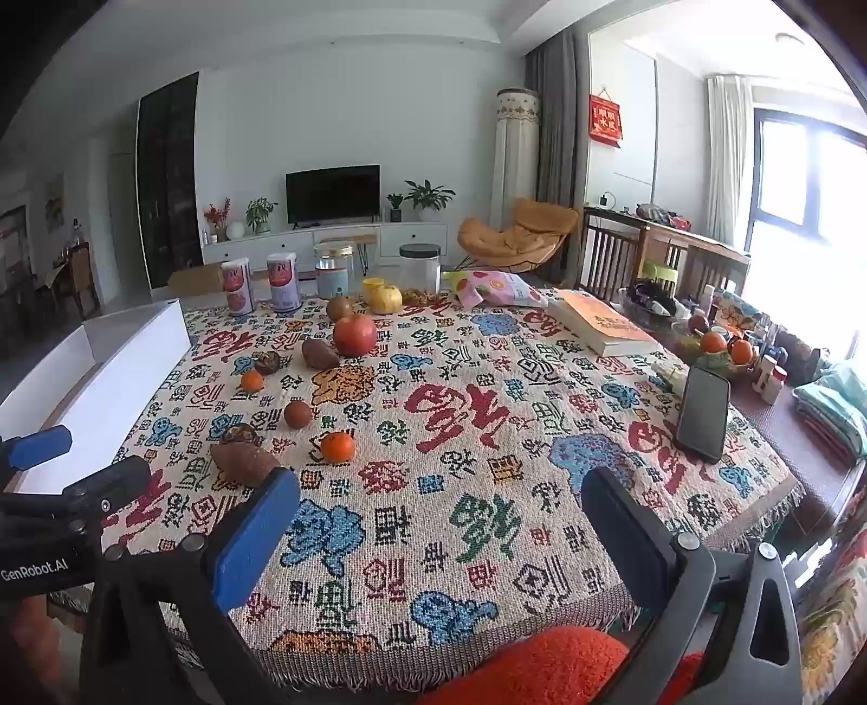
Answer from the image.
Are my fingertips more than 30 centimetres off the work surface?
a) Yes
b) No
b) No
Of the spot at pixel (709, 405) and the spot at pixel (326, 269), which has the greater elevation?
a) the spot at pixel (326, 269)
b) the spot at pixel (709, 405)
a) the spot at pixel (326, 269)
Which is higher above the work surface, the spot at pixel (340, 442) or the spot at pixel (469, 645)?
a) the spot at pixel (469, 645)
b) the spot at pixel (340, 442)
b) the spot at pixel (340, 442)
